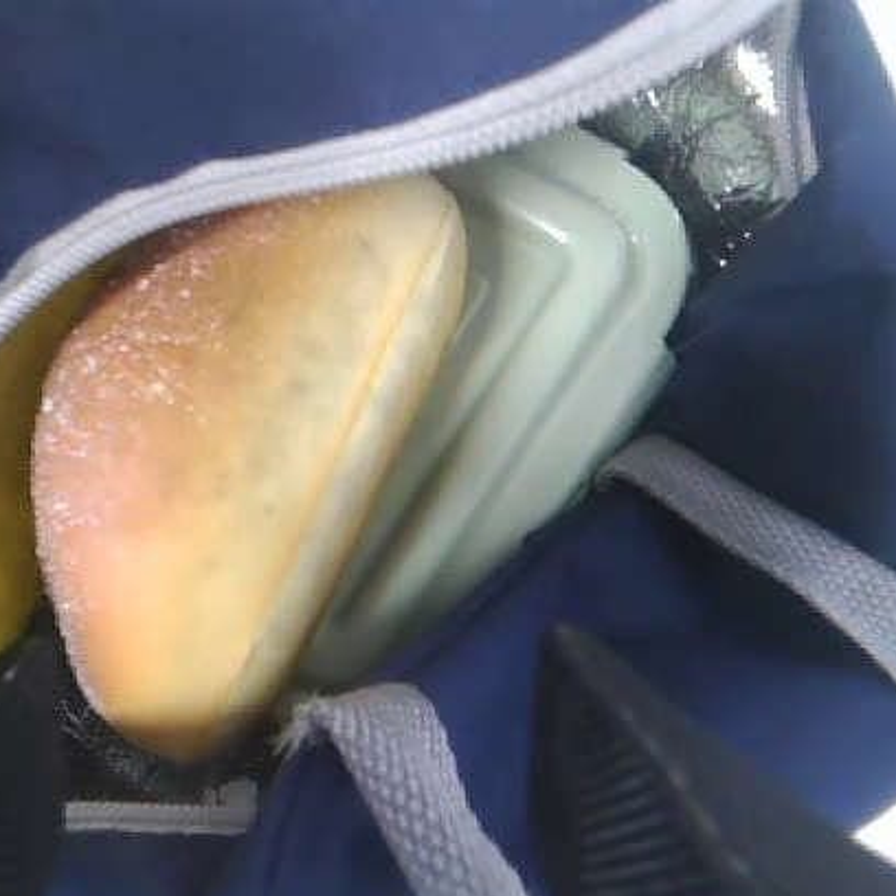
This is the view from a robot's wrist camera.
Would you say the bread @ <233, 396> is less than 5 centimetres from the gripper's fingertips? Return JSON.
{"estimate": false}
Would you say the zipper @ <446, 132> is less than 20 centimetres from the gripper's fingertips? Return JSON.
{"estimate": true}
